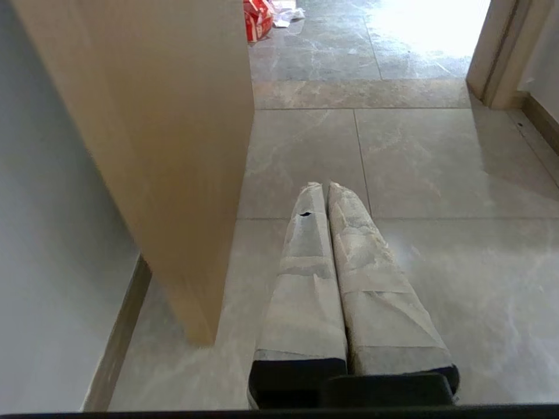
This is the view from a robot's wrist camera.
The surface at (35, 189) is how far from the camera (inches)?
That's 23.3 inches.
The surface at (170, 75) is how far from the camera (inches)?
That's 22.6 inches.
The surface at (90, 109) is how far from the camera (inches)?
That's 16.2 inches.
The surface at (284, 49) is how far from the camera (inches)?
That's 78.2 inches.
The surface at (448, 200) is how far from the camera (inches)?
That's 45.5 inches.
